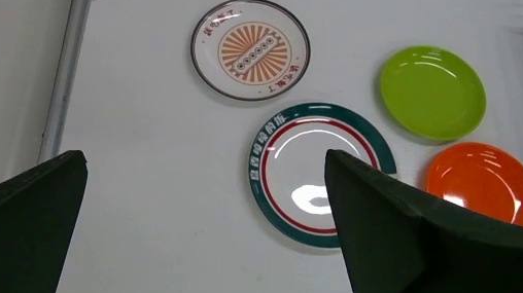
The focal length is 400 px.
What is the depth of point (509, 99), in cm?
58.9
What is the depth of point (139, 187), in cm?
53.7
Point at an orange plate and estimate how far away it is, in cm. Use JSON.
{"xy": [477, 176], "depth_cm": 53.7}
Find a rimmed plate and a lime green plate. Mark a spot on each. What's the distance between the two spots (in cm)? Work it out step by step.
Rimmed plate: at (291, 144), depth ~ 56.0 cm
Lime green plate: at (433, 93), depth ~ 58.7 cm
Difference in the image plane ~ 22.6 cm
Depth difference = 58.7 - 56.0 = 2.7 cm
Straight-line distance = sqrt(difference in the image plane**2 + depth difference**2) = sqrt(22.6**2 + 2.7**2) = 22.8 cm
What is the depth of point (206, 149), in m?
0.557
